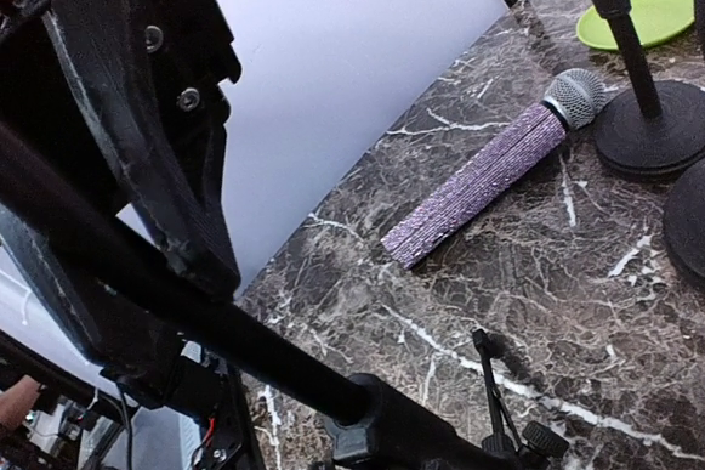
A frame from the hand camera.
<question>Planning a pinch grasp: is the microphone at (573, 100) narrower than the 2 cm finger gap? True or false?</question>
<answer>false</answer>
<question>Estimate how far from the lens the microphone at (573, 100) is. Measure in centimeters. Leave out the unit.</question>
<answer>29.2</answer>
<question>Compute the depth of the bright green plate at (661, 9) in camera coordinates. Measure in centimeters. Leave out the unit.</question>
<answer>31.8</answer>
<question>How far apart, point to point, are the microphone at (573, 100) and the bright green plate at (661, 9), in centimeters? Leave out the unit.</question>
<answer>21.3</answer>
